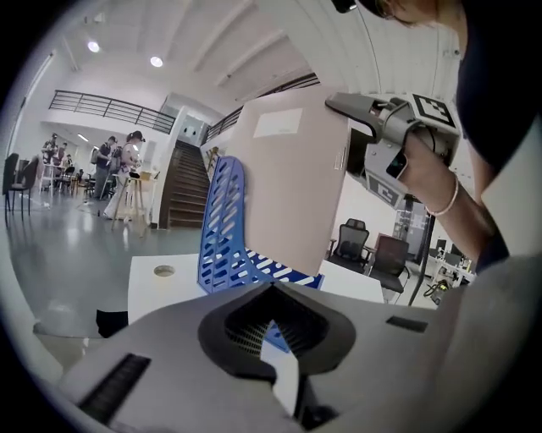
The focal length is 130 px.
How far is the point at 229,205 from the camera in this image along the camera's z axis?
0.228 meters

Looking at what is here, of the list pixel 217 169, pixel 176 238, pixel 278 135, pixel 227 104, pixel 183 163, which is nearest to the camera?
pixel 278 135

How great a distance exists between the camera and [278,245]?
18.3cm

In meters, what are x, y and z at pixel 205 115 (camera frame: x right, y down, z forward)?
(-3.619, -5.602, 5.377)

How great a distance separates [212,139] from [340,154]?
5.843 meters

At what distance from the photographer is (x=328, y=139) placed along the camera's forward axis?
0.531 ft

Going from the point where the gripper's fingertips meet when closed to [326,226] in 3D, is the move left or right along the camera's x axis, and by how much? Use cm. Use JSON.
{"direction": "right", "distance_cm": 6.1}

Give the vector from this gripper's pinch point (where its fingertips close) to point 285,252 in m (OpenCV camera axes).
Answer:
(0.012, -0.004, 0.068)

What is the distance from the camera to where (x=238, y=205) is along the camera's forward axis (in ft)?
0.703

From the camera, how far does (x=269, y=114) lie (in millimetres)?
214

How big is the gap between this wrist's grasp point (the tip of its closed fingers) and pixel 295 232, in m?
0.075

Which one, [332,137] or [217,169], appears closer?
[332,137]

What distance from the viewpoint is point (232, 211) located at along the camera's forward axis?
0.224 m

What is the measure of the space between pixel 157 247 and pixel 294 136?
5.846 feet

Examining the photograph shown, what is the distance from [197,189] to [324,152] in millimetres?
3592

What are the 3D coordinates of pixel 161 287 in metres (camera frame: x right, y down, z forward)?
(-0.263, 0.165, 0.224)

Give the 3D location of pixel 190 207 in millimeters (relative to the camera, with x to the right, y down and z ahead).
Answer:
(-1766, -226, 2515)

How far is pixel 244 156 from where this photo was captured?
22.6 centimetres

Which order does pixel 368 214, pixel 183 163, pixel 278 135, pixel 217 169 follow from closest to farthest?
pixel 278 135 < pixel 217 169 < pixel 368 214 < pixel 183 163

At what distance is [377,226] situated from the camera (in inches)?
80.11

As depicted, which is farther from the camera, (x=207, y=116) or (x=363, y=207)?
(x=207, y=116)

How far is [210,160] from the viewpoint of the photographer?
3953mm

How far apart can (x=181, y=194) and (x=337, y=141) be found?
326.1 centimetres

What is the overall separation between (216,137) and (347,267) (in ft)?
17.467

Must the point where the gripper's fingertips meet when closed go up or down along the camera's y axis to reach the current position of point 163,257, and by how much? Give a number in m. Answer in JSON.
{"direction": "down", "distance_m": 0.079}

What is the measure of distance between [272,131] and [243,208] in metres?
0.149

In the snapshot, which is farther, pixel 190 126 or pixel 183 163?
pixel 190 126
